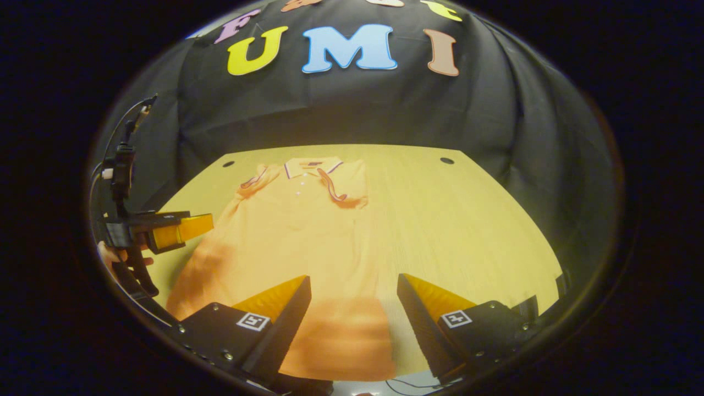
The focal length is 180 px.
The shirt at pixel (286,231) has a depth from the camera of 30.0 cm.
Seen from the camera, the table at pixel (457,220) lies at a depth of 31.7 cm.
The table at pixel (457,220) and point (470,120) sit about 56.5 cm from each other.
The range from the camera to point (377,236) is 29.6 cm.
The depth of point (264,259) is 24.7 cm.
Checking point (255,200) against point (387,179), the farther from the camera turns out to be point (387,179).
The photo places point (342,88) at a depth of 51.9 cm.
